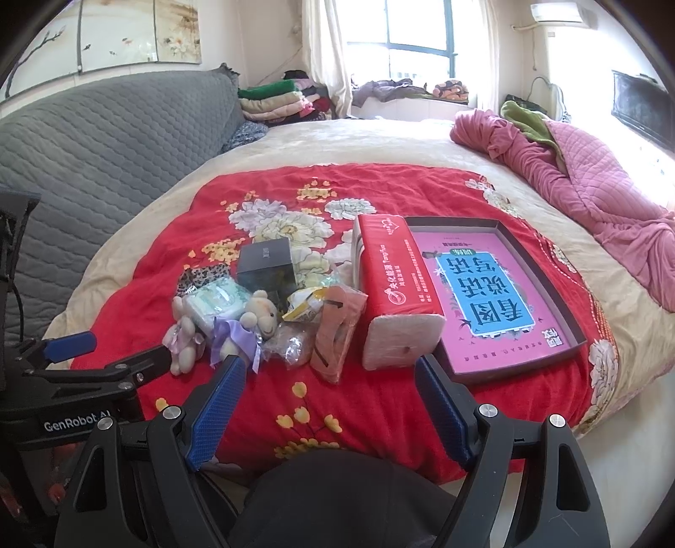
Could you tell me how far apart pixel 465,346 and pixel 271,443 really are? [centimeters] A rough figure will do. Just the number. 24
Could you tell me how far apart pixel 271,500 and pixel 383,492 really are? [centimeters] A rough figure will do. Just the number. 10
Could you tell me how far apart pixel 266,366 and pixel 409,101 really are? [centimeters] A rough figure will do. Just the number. 308
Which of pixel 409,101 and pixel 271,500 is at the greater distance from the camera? pixel 409,101
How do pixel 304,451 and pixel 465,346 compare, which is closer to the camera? pixel 304,451
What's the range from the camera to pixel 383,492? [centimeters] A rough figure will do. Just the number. 17
